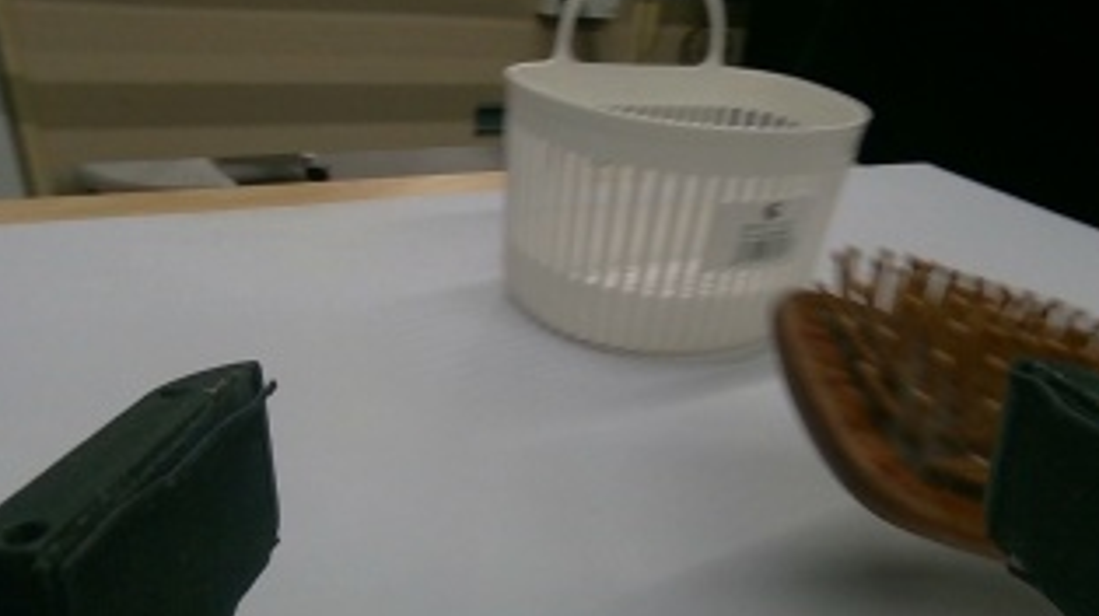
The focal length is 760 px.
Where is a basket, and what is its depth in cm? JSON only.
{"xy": [673, 204], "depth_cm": 28.7}
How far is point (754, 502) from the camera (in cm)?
25.3
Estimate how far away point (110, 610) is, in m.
0.061
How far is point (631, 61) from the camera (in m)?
1.675
